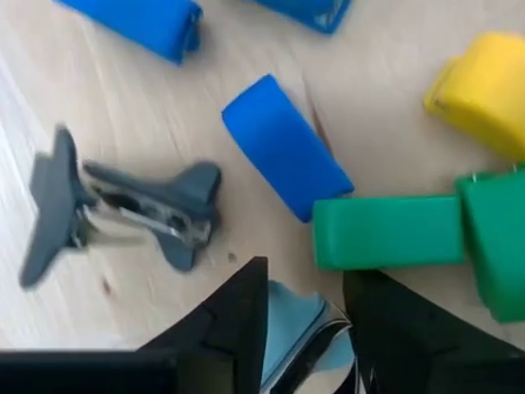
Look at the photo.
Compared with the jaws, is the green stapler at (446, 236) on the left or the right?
Right
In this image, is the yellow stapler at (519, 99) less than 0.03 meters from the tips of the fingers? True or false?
False
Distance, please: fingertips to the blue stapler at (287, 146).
About 38 millimeters
